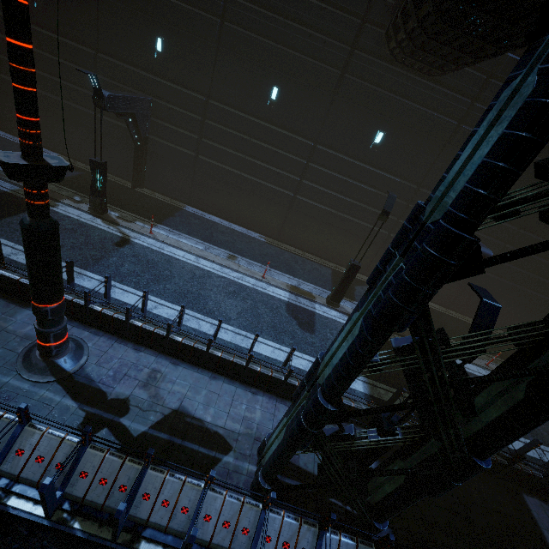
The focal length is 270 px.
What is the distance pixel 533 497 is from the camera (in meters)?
8.53

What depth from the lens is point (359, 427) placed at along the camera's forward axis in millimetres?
8414

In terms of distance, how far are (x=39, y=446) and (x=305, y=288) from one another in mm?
10966

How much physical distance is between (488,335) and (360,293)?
37.3 ft

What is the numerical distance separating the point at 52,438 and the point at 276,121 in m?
14.9

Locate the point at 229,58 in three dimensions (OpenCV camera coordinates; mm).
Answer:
(-2175, -10420, 13258)

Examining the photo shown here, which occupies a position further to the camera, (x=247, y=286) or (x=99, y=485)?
(x=247, y=286)

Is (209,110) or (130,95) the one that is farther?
(209,110)

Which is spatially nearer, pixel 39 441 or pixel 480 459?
pixel 480 459

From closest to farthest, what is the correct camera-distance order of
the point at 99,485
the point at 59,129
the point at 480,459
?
the point at 480,459 < the point at 99,485 < the point at 59,129

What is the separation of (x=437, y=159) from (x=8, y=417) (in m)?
18.1

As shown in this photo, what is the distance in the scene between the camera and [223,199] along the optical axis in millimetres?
16734

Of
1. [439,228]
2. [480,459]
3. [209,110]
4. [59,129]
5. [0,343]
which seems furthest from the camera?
[59,129]

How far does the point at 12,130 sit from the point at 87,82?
6.50 meters

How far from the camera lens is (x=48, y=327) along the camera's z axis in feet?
20.2

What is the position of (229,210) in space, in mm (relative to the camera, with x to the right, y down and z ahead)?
(-2794, -3965, 17031)

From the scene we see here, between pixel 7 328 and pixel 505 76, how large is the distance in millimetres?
20288

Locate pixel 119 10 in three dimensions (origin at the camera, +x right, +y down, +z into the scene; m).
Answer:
(-7.33, -12.49, 13.00)

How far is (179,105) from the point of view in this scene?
14453 millimetres

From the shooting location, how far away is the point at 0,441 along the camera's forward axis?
16.3 ft

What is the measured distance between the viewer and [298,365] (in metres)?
9.59

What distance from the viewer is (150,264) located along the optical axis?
1127 centimetres

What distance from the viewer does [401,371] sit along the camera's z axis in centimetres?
1124
